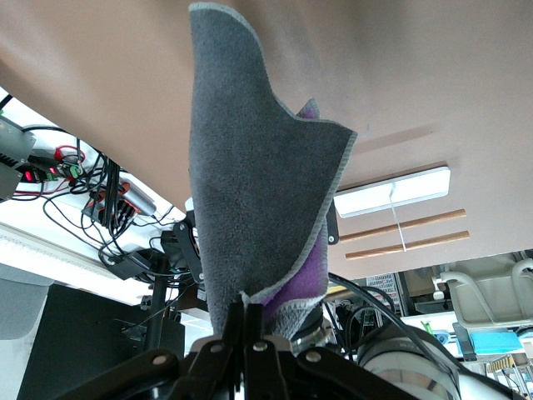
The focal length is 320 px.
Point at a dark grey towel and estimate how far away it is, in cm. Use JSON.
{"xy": [267, 166], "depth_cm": 20.0}
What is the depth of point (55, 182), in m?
0.620
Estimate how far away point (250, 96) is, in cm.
21.6
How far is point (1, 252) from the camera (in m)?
0.777
